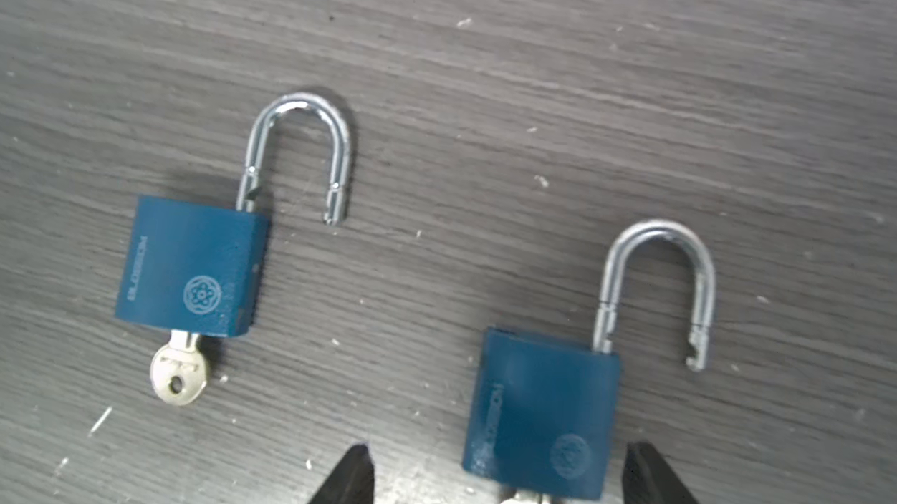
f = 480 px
Q: Turn this picture through a full turn: is the steel shackle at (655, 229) then on the right or left of it?
(A) right
(B) left
A: (A) right
Q: Which half of the photo could you skip when looking for the steel shackle, right or left?
(A) left
(B) right
A: (A) left
